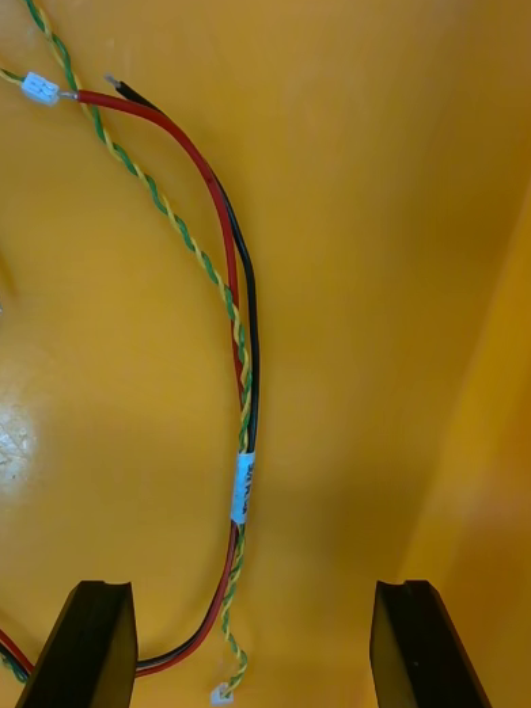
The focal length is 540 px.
Relative to the camera, pixel (27, 79) sits at a depth of 10 centimeters.
From the lens, pixel (528, 398) is about 11 centimeters away.
Pixel (143, 518) has a depth from the camera of 15 centimeters.
The distance separating pixel (523, 25) and pixel (304, 33) is roughly 4 centimeters.
The image puts pixel (60, 14) at a depth of 10 centimeters.
Pixel (304, 33) has a depth from the camera of 10 centimeters.
